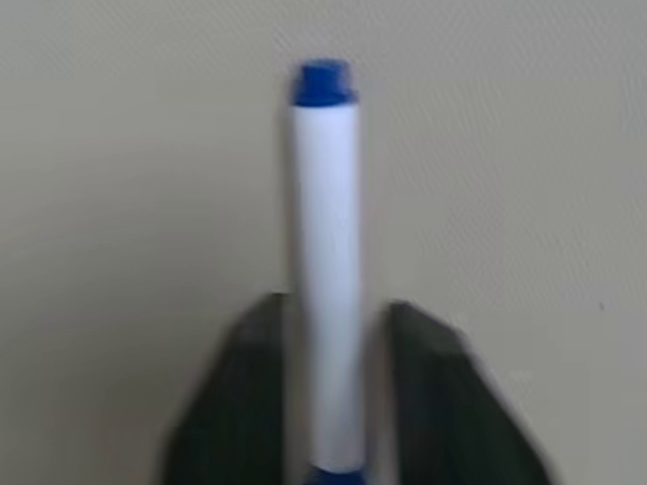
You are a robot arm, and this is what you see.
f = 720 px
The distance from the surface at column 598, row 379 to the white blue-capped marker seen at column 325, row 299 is 2.1 inches.
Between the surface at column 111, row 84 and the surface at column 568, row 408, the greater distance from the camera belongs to the surface at column 568, row 408.
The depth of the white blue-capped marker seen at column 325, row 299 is 4.6 inches.
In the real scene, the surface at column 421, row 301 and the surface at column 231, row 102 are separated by 1.8 inches, point to point.
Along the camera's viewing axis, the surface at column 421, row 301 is 4.9 inches out.
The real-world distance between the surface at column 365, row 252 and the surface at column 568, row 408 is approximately 2.0 inches.
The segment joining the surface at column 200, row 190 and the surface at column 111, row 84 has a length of 0.9 inches.
